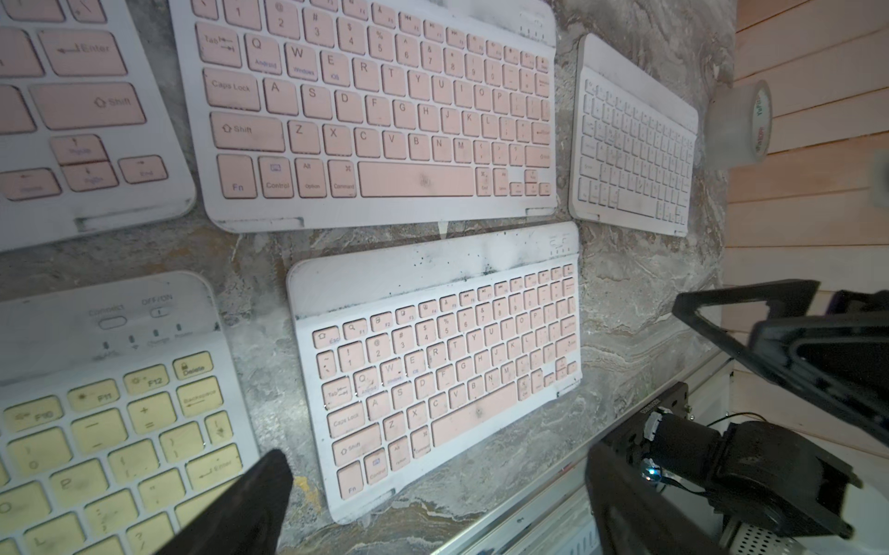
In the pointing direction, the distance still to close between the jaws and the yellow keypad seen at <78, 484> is 15 mm.
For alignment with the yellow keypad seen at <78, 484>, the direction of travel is left.
